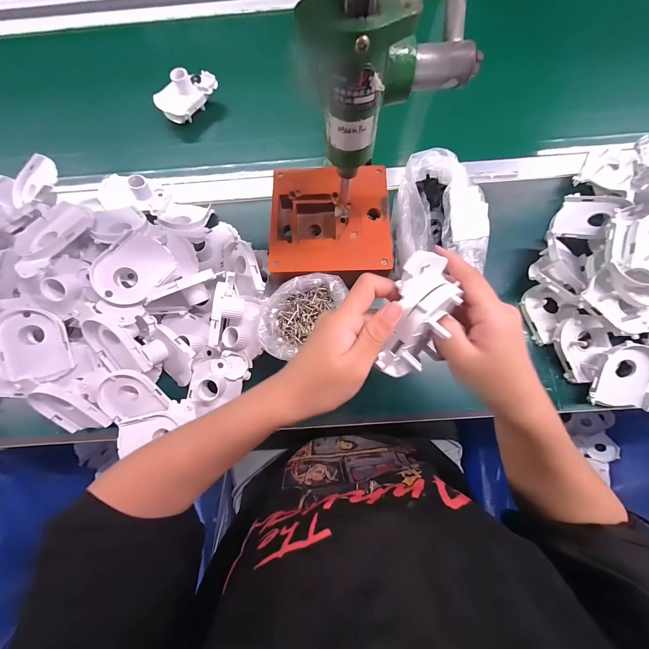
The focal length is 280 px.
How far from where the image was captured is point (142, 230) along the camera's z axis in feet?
1.102

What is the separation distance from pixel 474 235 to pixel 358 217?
0.569 feet

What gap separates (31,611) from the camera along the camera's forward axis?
7.23 inches

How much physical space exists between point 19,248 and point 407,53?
43.2 cm

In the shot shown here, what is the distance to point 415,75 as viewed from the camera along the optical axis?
0.209 metres

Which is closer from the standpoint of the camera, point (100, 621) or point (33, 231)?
point (100, 621)

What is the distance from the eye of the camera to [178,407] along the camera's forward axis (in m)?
0.341

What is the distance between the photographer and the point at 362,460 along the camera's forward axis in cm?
34.8

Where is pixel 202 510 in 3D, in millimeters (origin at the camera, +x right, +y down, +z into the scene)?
(-208, 318, 474)

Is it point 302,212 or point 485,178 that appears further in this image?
point 485,178

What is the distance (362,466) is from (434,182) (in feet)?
1.390

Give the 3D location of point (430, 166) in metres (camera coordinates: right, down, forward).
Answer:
(0.154, -0.230, 0.403)

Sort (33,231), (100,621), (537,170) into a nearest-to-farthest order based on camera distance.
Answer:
(100,621)
(33,231)
(537,170)

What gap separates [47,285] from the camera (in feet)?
1.007

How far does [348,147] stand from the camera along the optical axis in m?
0.231

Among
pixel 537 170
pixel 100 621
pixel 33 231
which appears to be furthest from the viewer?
pixel 537 170

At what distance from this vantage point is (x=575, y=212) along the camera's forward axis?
39.5 cm

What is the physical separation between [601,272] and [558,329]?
3.09 inches

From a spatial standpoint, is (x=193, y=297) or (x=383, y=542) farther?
(x=193, y=297)

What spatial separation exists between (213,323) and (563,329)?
1.429ft

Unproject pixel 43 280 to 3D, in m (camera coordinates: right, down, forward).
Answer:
(-0.309, -0.048, 0.304)

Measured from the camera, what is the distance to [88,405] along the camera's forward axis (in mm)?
326

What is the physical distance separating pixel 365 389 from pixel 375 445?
0.080m
